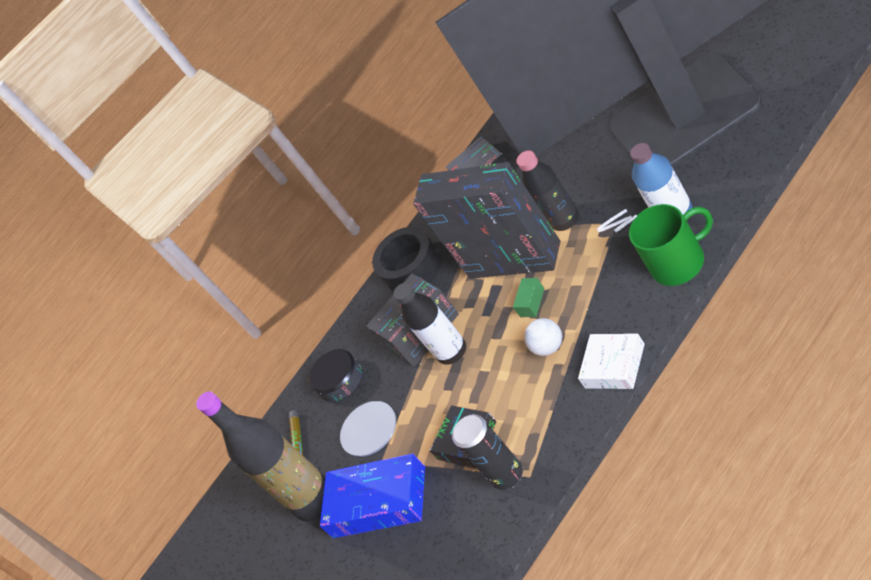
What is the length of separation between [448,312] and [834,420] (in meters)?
0.975

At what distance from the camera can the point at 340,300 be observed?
3738mm

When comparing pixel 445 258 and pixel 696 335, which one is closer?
pixel 445 258

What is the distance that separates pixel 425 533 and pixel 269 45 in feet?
8.987

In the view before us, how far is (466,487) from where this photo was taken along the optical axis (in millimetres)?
2135

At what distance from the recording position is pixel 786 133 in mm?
2247

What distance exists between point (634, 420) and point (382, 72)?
155.2 cm

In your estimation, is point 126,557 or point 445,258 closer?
point 445,258

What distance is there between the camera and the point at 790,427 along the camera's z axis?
2.915 metres

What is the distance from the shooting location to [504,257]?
90.71 inches

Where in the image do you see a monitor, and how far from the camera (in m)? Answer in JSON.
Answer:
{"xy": [599, 64], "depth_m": 2.239}

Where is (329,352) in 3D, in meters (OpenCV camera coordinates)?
(-0.174, 0.102, 2.380)

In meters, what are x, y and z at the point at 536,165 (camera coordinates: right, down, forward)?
(0.157, -0.194, 2.255)

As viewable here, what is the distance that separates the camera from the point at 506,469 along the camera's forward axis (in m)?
2.064

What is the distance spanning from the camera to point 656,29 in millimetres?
2200

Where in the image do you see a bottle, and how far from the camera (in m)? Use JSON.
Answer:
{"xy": [547, 192], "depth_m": 2.276}

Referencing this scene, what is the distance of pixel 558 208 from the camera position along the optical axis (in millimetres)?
2306

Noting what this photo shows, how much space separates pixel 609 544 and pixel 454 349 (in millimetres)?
867

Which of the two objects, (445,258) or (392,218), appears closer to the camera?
(445,258)
